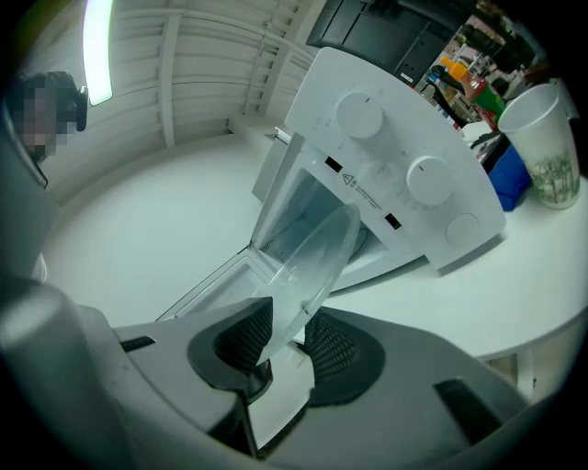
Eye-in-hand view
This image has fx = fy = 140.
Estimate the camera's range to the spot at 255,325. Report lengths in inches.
roughly 3.2 in
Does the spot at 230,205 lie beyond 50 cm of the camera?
yes
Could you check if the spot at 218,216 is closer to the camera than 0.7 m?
no
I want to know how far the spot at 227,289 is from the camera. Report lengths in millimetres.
roughly 336 mm
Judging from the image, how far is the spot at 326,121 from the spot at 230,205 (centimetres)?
roughly 116.6 cm
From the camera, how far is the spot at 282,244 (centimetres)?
roughly 46.1 cm
